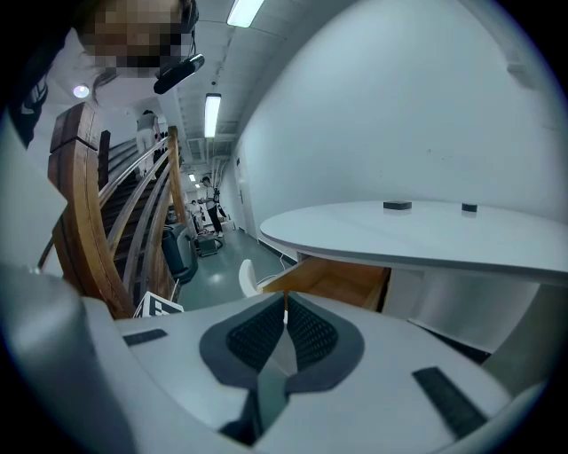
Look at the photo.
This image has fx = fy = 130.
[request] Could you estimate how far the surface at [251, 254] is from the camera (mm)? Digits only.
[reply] 2091
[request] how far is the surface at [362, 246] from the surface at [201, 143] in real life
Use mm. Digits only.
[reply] 3568
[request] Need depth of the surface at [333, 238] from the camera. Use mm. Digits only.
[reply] 188
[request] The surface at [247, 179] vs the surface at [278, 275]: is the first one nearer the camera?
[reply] no
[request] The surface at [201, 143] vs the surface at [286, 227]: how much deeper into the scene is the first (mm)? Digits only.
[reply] 2123
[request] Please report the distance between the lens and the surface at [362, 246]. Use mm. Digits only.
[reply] 147
